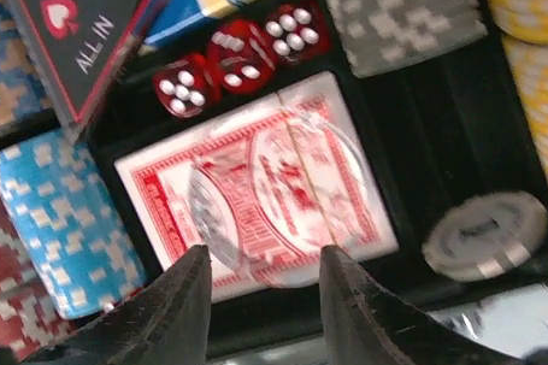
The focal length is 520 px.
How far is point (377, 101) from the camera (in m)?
0.17
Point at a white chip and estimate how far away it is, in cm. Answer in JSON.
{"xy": [485, 237], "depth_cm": 16.3}
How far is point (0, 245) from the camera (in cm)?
20.7
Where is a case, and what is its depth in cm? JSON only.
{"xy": [436, 112], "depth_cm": 17.9}
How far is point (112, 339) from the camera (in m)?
0.08
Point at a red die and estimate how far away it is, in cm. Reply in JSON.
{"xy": [188, 93], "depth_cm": 18.0}
